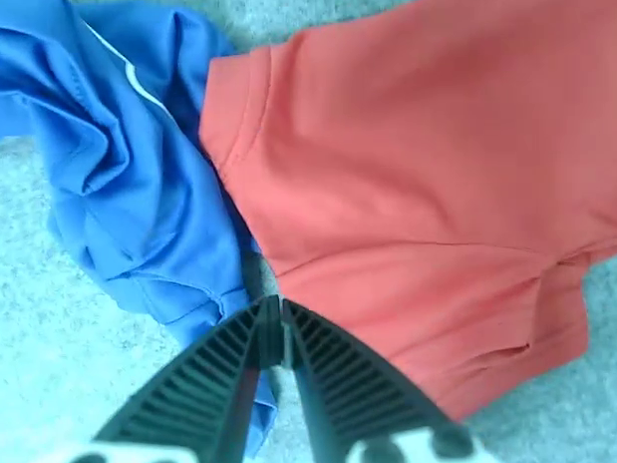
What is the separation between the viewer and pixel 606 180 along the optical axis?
8.35 inches

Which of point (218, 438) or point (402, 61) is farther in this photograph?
point (402, 61)

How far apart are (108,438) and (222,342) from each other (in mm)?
33

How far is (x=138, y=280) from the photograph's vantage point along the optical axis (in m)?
0.207

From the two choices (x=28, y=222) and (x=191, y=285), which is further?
(x=28, y=222)

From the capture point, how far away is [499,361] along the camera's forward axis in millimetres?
230

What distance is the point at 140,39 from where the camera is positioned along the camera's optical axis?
0.195m

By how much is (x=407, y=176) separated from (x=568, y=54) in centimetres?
9.5

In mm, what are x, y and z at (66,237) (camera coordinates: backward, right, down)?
(-195, -105, 3)

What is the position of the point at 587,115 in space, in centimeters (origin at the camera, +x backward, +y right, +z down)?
(-21.3, 13.1, -5.5)

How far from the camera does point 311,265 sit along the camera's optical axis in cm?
21.5

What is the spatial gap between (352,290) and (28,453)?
23.1cm

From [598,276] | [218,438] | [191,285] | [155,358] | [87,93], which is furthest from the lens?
[155,358]

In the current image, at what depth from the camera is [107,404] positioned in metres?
0.267

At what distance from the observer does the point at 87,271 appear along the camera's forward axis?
0.658 ft

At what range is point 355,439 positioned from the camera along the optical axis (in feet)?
0.261

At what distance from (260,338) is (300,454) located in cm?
17.7

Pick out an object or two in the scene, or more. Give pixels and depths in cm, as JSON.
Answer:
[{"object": "crumpled blue shirt", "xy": [119, 182], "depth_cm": 17.5}]
